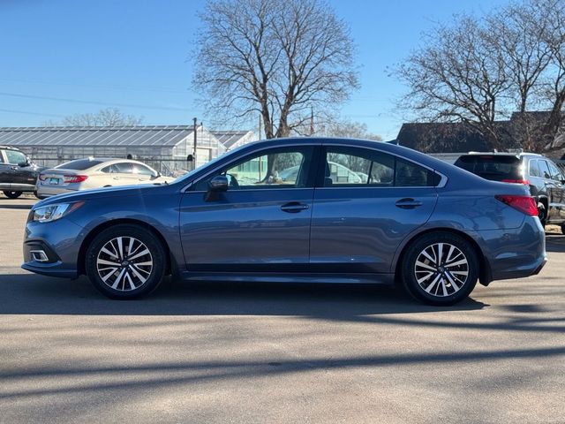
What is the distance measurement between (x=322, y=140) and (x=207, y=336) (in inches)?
94.4

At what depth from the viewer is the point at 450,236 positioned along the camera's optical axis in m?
5.94

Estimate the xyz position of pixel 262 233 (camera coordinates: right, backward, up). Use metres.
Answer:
(-0.20, -5.87, -0.21)

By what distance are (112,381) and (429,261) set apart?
334cm

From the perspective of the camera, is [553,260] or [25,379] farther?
[553,260]

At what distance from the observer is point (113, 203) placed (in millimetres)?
5941

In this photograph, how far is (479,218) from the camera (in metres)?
5.92

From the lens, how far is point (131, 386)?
3.82m

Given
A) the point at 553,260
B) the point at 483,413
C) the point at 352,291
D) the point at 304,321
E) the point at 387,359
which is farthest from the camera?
the point at 553,260

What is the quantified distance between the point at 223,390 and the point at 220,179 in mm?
2544

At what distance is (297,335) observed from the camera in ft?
16.3

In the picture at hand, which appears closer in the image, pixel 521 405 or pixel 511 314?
pixel 521 405

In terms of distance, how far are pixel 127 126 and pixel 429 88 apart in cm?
3523

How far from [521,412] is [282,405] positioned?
1410mm

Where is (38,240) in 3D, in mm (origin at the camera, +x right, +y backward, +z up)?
(-2479, -6043, -291)

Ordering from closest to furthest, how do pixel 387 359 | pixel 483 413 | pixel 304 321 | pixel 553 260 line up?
pixel 483 413
pixel 387 359
pixel 304 321
pixel 553 260

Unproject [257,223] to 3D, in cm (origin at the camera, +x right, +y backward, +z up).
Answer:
(-25, -587, -11)

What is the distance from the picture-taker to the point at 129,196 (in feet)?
19.6

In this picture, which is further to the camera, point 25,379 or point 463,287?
point 463,287

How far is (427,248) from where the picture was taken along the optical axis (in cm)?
593

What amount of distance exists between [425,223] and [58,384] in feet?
12.0

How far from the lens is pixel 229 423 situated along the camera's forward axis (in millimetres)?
3312

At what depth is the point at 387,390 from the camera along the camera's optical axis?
3822mm
